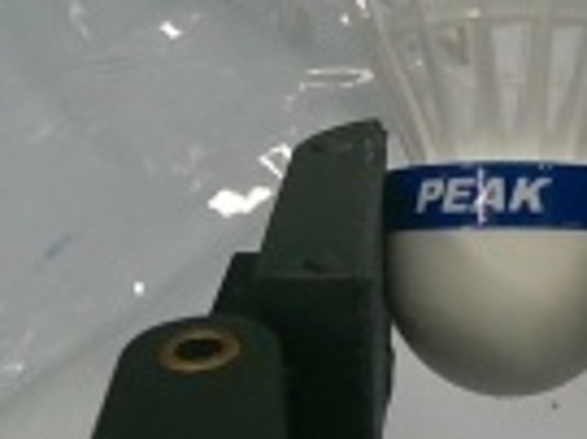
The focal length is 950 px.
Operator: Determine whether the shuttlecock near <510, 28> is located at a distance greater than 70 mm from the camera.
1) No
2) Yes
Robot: 2
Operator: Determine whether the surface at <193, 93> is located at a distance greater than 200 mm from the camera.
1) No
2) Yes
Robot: 2
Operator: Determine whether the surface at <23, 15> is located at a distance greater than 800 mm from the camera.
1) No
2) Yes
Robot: 1
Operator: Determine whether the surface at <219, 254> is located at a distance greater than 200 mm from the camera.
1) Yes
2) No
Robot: 1
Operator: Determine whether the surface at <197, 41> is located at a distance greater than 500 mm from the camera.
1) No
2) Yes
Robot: 1
